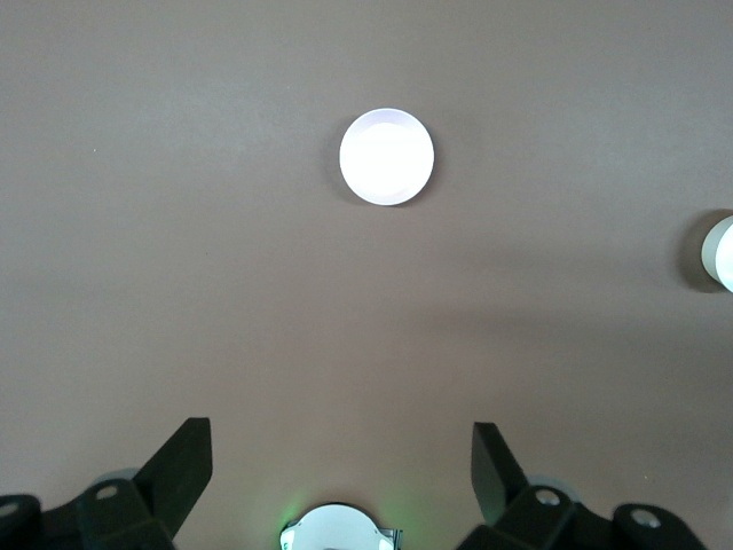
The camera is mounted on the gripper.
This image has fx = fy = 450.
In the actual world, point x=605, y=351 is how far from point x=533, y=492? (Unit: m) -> 0.630
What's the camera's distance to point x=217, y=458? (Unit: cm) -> 72.1
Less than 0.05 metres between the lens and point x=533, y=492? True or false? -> false
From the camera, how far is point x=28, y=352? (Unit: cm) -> 69.4
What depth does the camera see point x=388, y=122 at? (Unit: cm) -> 58.6
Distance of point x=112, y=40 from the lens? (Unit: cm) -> 59.3
